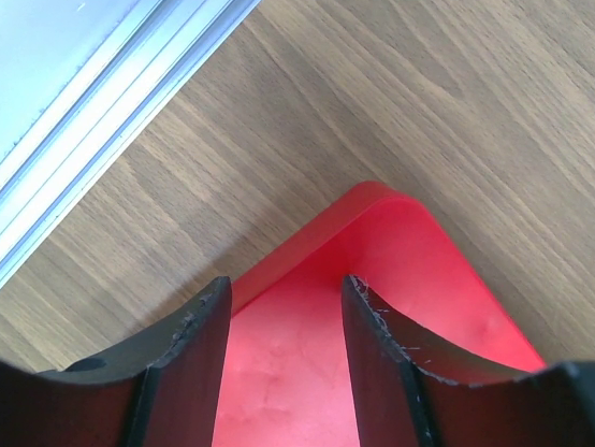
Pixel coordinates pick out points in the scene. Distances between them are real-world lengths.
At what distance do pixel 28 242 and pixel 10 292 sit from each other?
3.0cm

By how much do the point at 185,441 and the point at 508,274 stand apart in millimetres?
188

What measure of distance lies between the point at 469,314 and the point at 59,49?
240 millimetres

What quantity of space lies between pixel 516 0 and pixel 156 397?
0.724ft

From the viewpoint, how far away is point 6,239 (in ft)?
0.766

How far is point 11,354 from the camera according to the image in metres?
0.233

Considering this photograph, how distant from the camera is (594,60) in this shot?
7.84 inches

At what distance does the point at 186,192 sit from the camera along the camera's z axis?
8.48 inches

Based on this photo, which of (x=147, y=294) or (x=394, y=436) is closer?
(x=394, y=436)

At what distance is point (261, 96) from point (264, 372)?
128 millimetres

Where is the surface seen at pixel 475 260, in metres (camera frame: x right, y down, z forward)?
(0.091, 0.019, 0.217)

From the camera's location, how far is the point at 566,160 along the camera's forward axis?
0.208m

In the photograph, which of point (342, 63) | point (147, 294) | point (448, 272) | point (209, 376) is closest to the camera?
point (209, 376)

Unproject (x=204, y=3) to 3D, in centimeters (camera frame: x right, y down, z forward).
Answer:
(-4.7, -11.0, 21.1)

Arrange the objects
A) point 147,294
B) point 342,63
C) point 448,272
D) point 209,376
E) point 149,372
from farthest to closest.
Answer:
point 147,294 → point 342,63 → point 448,272 → point 209,376 → point 149,372

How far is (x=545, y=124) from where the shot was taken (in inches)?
8.07

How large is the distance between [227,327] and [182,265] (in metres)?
0.090

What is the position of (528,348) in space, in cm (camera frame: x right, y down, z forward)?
(9.3, 5.0, 16.8)

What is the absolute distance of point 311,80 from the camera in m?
0.204

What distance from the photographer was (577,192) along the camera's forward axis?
210mm

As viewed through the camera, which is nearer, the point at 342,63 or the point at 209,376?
the point at 209,376

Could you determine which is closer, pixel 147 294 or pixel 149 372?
pixel 149 372

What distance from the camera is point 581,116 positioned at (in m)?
0.204
